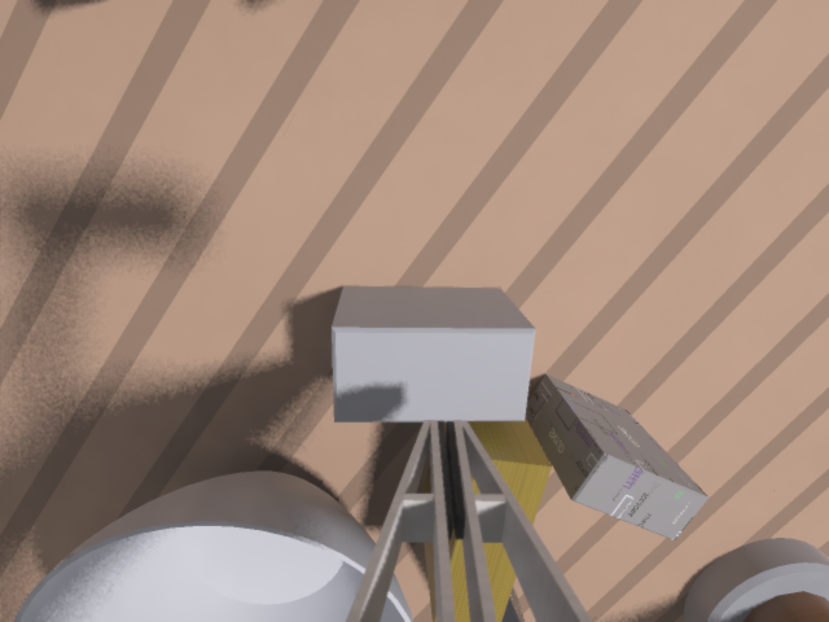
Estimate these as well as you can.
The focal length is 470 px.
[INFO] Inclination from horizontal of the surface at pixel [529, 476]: 0 deg
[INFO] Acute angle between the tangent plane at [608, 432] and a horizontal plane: 90 deg
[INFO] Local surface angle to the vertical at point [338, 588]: 35 deg
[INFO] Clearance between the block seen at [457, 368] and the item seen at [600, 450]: 26mm
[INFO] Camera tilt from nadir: 19 deg
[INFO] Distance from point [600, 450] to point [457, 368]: 59mm
